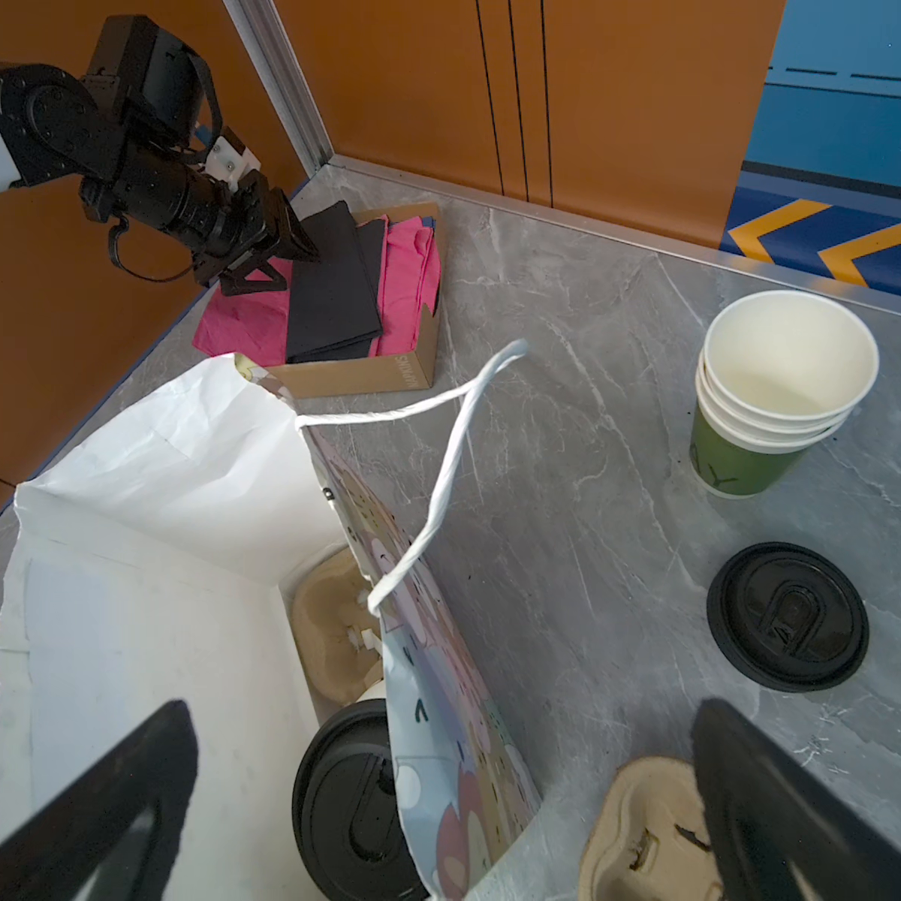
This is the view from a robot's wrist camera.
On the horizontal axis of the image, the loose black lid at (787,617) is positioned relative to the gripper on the right.
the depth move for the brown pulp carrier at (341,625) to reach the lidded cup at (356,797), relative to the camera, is closer
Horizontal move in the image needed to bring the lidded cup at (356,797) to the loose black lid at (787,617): right.
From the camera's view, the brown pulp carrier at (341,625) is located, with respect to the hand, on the left.
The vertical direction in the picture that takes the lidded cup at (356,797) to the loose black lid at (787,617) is up.
